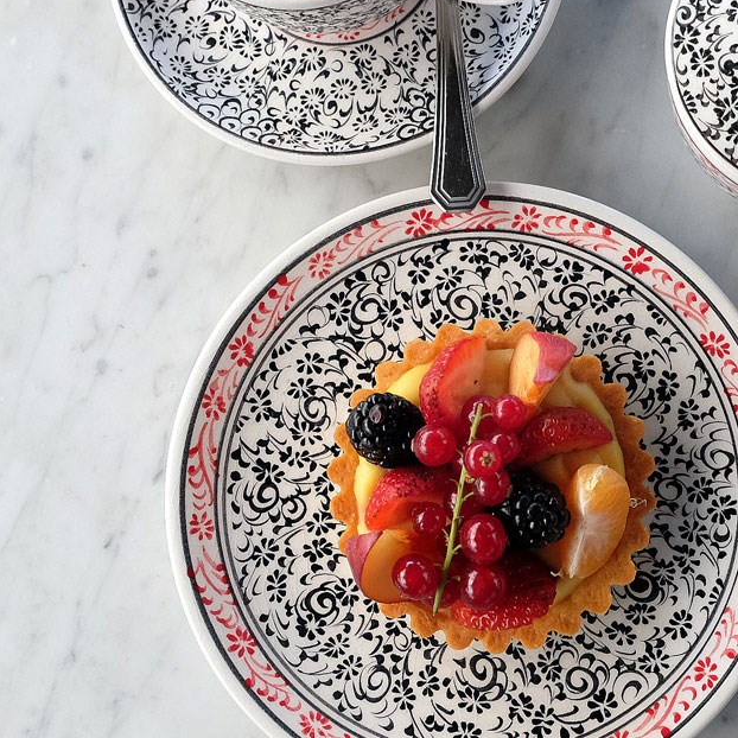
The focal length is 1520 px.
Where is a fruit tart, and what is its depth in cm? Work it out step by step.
Location: (490, 487)
Opposite edges: (466, 332), (519, 641)
Span in the image = sqrt((519 - 466)^2 + (641 - 332)^2) = 314 px
True span ≈ 9.6 cm
Depth = focal length * true span / span in the image = 1520 * 9.6 / 314 = 46.5 cm
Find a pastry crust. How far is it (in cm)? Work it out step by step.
Location: (590, 585)
Opposite edges: (390, 362), (609, 606)
Span in the image = sqrt((609 - 390)^2 + (606 - 362)^2) = 328 px
True span ≈ 10.5 cm
Depth = focal length * true span / span in the image = 1520 * 10.5 / 328 = 48.7 cm
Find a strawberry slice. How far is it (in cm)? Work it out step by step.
Location: (519, 597)
Opposite edges: (468, 627), (551, 571)
Span in the image = sqrt((551 - 468)^2 + (627 - 571)^2) = 100 px
True span ≈ 3.0 cm
Depth = focal length * true span / span in the image = 1520 * 3.0 / 100 = 45.6 cm
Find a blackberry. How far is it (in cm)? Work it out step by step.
Location: (533, 511)
Opposite edges: (516, 472), (546, 544)
Span in the image = sqrt((546 - 516)^2 + (544 - 472)^2) = 78 px
True span ≈ 2.3 cm
Depth = focal length * true span / span in the image = 1520 * 2.3 / 78 = 44.8 cm
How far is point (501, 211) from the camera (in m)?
0.498
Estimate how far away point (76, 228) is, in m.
0.537
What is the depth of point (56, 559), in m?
0.527
